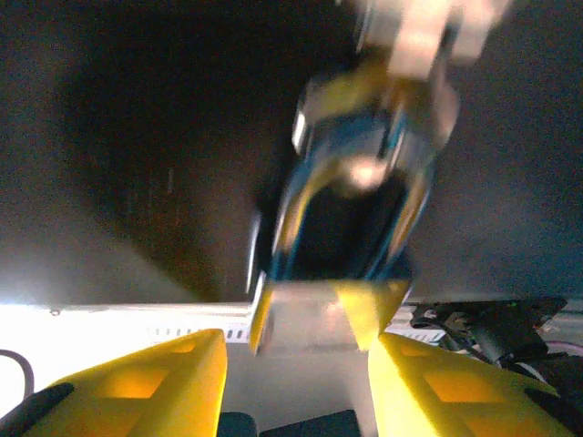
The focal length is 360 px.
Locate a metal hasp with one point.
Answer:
(369,137)

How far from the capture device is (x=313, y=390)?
53.4 centimetres

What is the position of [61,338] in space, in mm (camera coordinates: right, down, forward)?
(-245, 128, 373)

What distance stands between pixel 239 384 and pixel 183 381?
47.4 cm

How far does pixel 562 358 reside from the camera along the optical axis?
1.171 ft

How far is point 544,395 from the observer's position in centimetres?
6.1

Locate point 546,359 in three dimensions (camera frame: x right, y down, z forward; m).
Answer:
(0.262, 0.145, 0.360)

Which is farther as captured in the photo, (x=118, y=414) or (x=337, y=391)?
(x=337, y=391)

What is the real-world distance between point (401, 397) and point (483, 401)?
14mm

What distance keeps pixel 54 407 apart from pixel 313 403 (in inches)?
22.59

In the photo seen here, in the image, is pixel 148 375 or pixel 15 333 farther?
pixel 15 333

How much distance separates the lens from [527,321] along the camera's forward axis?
40.3cm

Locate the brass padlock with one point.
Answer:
(310, 314)

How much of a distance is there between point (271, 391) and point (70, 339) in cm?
28.0

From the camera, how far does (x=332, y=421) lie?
554 mm

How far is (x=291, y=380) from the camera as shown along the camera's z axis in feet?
1.63

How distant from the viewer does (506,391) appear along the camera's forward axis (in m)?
0.06

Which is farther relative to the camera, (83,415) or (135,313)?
(135,313)

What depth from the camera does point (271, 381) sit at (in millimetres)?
499
